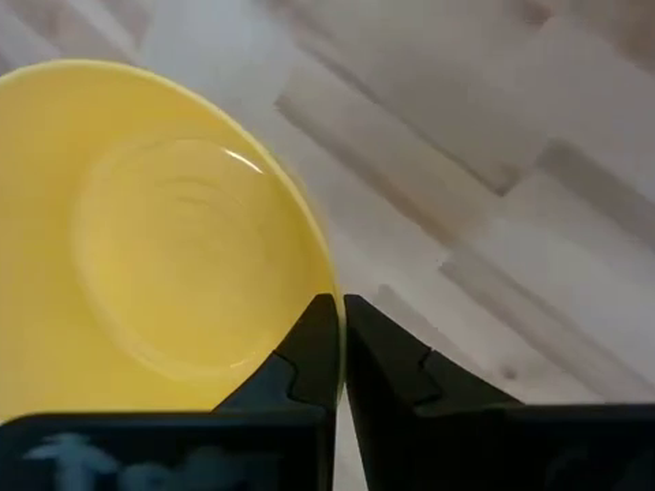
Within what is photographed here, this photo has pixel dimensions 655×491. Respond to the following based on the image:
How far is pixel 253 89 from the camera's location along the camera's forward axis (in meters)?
0.309

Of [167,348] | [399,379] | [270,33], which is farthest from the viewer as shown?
[270,33]

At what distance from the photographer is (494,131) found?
25.3 centimetres

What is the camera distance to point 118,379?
0.144 meters

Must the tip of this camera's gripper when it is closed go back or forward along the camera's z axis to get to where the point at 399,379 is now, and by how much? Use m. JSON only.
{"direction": "back", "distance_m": 0.043}

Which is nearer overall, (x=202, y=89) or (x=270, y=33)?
(x=270, y=33)

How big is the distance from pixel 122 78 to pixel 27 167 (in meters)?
0.047

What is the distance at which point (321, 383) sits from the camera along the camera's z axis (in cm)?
6.4

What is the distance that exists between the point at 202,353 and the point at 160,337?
0.016m

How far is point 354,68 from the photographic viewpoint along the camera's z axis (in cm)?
27.8

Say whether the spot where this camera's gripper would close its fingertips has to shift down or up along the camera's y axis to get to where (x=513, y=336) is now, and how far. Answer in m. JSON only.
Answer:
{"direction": "down", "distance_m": 0.035}

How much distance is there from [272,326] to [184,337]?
0.033 metres

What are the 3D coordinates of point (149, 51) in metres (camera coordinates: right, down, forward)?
(-0.140, -0.153, 0.341)

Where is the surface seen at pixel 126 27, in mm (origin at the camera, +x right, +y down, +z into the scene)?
(-162, -175, 346)

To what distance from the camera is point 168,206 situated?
139 mm

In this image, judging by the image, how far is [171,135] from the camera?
13.0 cm

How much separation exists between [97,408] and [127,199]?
67 millimetres

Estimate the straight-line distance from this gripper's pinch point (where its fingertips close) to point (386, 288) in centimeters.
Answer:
19.1

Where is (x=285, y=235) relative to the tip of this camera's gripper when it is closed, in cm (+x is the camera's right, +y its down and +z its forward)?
(-1.7, -2.2, 2.1)

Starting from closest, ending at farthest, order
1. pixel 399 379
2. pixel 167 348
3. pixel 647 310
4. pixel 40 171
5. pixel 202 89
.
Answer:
pixel 399 379 < pixel 40 171 < pixel 167 348 < pixel 647 310 < pixel 202 89

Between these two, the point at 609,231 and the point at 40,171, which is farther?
the point at 609,231

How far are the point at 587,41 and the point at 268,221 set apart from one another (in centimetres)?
20.0

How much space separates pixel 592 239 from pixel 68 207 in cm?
24.8

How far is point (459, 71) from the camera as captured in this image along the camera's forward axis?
0.254 metres

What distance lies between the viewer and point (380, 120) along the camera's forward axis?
0.278 metres

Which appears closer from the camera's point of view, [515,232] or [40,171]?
[40,171]

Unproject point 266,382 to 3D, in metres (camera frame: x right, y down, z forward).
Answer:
(-0.009, 0.020, 0.064)
